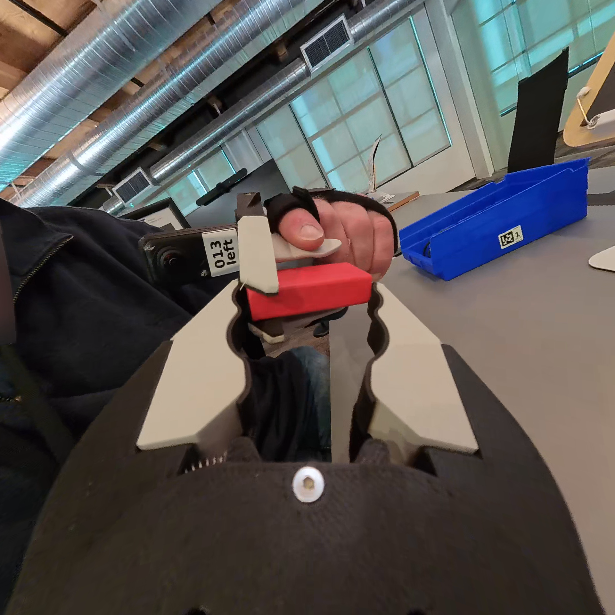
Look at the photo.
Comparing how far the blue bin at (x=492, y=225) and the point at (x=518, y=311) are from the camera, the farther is the blue bin at (x=492, y=225).
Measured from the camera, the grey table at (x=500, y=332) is 0.34 metres away.
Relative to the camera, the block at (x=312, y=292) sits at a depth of 0.12 metres.
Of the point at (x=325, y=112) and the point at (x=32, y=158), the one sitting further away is the point at (x=325, y=112).
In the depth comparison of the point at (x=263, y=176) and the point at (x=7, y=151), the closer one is the point at (x=7, y=151).
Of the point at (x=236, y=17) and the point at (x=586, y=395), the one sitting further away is the point at (x=236, y=17).
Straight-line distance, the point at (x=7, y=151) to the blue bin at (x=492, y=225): 3.98 metres.
